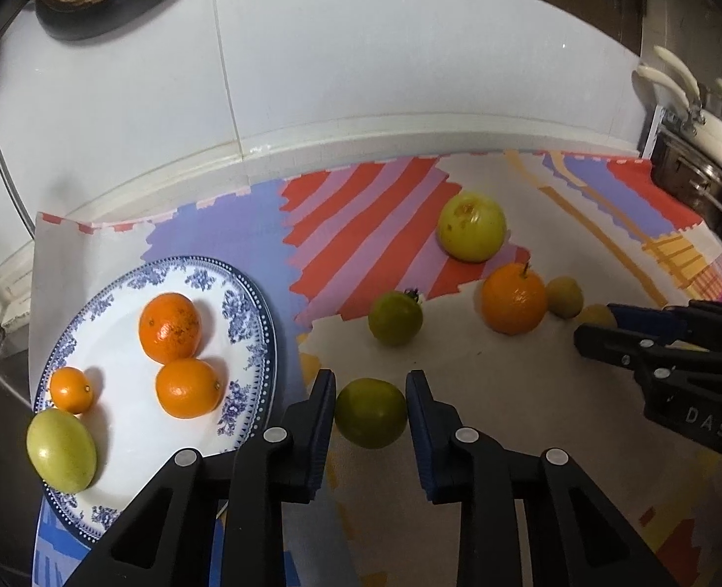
Input: Work out whether the point at (277, 278) or the point at (348, 486) is the more distant one.
1) the point at (348, 486) 2) the point at (277, 278)
Output: 2)
Input: Work out whether the point at (317, 467) or the point at (460, 354) is the more distant one.
1) the point at (317, 467) 2) the point at (460, 354)
Output: 2)
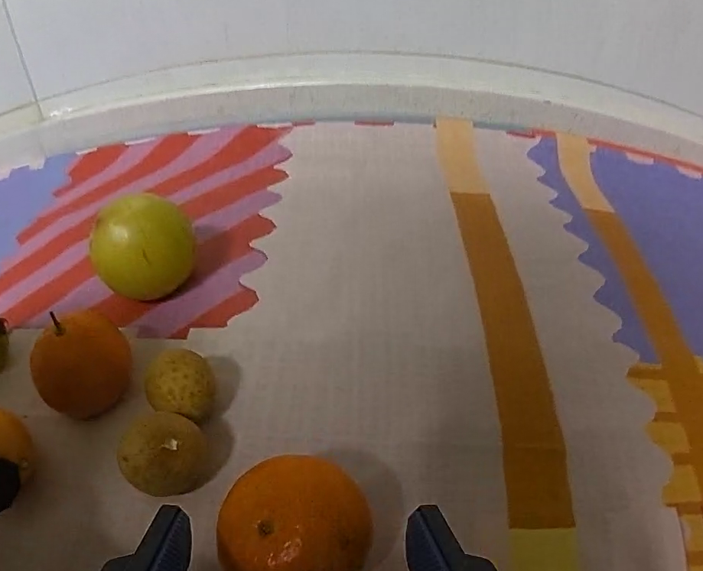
Input: Work out whether the point at (58, 98) or the point at (184, 256) is the more distant one.
1) the point at (58, 98) 2) the point at (184, 256)
Output: 1)
Input: Work out whether the point at (515, 462) or the point at (205, 117) is the more distant one.
1) the point at (515, 462) 2) the point at (205, 117)
Output: 2)
